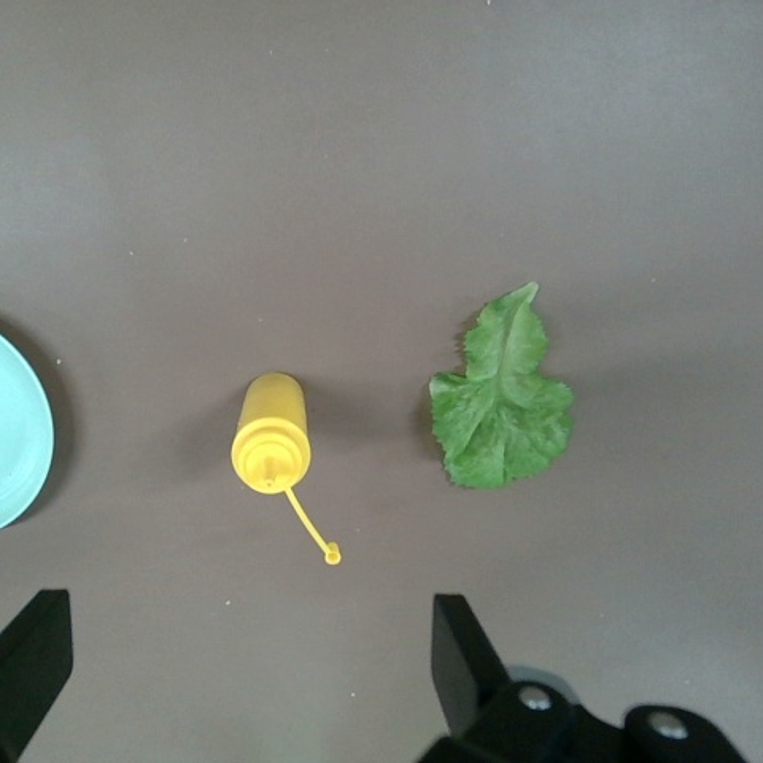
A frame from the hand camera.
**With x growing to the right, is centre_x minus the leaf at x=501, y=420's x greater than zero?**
no

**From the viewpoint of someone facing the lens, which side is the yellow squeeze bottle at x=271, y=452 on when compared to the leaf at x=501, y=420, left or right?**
right

